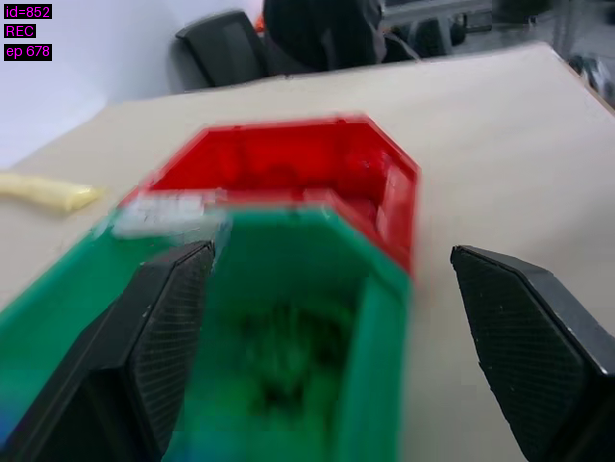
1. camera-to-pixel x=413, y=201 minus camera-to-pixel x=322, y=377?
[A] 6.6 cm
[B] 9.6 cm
[A]
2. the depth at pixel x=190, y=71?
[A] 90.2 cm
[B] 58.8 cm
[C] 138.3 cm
[A]
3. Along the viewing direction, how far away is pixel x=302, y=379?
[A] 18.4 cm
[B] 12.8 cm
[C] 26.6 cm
[A]
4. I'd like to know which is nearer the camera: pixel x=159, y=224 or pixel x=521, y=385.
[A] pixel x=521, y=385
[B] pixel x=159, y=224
[A]
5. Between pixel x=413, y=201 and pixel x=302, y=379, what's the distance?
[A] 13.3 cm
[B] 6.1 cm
[A]
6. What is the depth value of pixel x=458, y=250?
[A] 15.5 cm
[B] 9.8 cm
[B]
